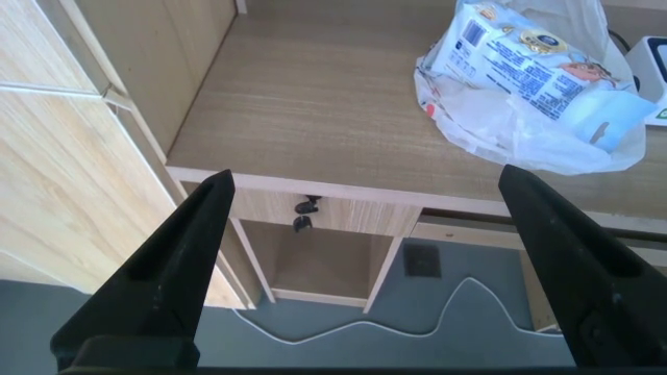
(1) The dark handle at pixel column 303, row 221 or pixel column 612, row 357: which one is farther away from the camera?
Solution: The dark handle at pixel column 303, row 221 is further.
